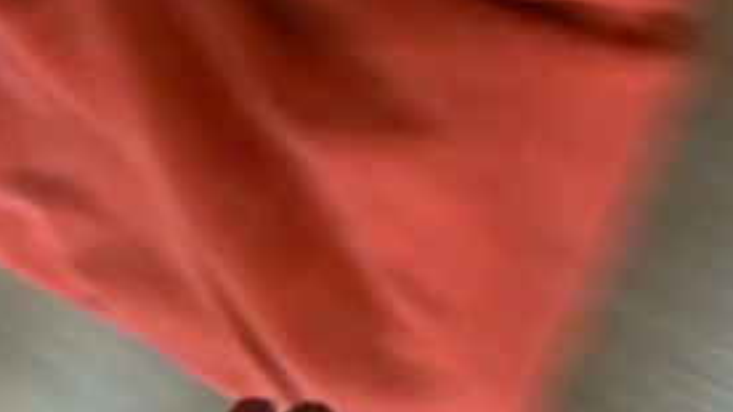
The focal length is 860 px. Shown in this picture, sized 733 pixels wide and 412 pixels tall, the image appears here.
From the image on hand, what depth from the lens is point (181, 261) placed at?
19.9cm

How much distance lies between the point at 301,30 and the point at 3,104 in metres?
0.088

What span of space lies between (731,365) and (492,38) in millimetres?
76

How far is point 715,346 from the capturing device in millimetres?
168

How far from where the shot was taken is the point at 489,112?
0.501 ft

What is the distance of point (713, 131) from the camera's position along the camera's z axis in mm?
151

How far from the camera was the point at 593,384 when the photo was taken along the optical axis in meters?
0.182

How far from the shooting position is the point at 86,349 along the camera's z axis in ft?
0.825

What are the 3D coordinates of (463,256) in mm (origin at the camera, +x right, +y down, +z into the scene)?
(18, 9, 168)

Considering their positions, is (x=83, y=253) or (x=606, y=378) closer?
(x=606, y=378)

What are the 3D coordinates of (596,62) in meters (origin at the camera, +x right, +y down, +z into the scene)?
(0.037, -0.024, 0.144)

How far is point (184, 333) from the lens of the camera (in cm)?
21.5

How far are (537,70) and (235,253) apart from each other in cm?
7.3

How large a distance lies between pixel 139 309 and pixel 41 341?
61 millimetres

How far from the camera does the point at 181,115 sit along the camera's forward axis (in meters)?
0.173

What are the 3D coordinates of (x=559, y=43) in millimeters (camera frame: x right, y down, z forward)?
(31, -27, 144)

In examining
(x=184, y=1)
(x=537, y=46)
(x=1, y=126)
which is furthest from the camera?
(x=1, y=126)

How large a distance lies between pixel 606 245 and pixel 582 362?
2.9 cm

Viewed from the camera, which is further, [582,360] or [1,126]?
[1,126]

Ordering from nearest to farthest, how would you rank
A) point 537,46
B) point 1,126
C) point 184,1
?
point 537,46, point 184,1, point 1,126

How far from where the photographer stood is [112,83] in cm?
17.8

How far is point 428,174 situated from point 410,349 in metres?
0.041
